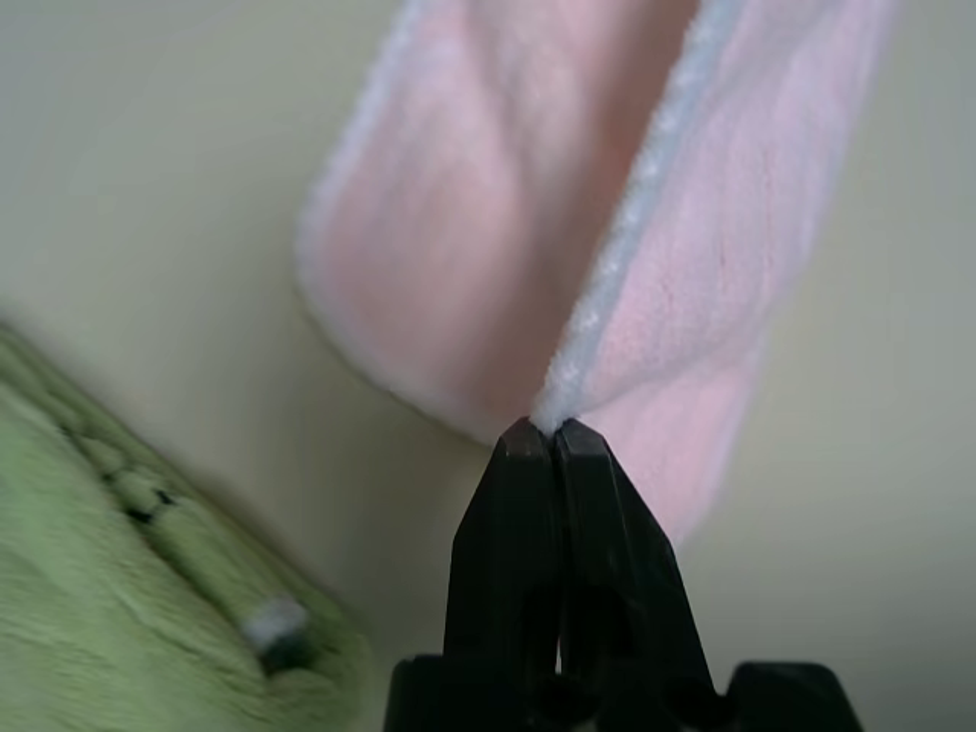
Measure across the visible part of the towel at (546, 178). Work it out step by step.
Actual span ≈ 15.8 cm
Edge pixels: (358, 105), (796, 275)
Apparent span = √((796 - 358)² + (275 - 105)²) = 470 px
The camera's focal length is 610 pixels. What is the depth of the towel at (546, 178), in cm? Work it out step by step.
Depth = focal length × actual span / apparent span = 610 × 15.8 / 470 = 20.5 cm
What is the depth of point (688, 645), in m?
0.07
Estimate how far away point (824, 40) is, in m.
0.19
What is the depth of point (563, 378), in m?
0.12
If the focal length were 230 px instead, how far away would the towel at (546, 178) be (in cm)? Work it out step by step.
Depth = focal length × actual span / apparent span = 230 × 15.8 / 470 = 7.7 cm
